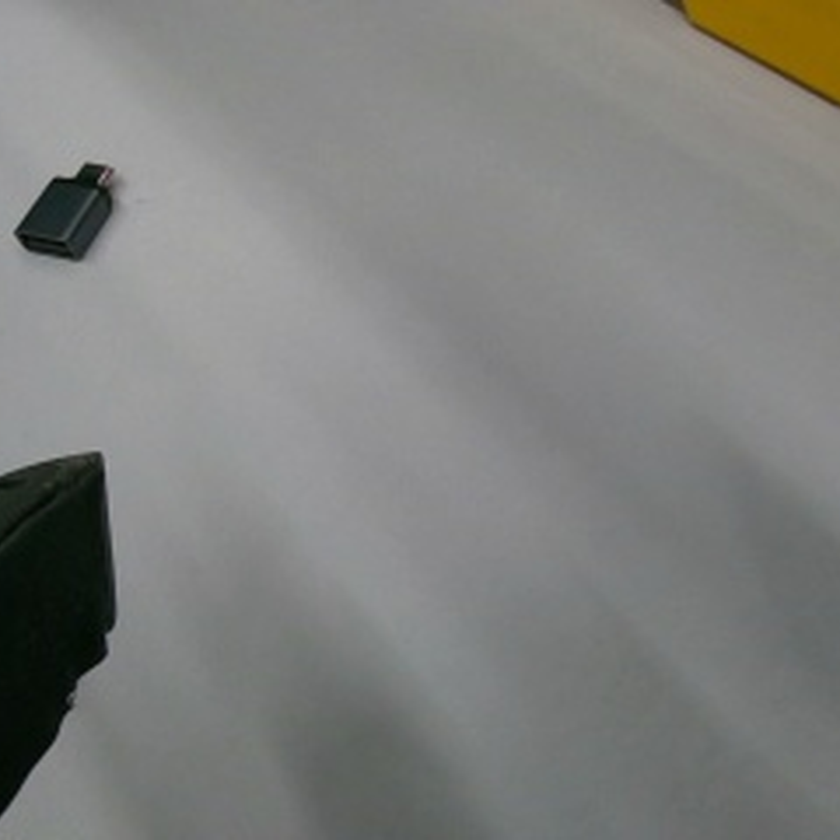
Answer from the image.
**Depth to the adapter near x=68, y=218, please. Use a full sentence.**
Relative to the camera, the adapter near x=68, y=218 sits at a depth of 17.1 cm.

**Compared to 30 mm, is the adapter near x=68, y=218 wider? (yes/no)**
No.

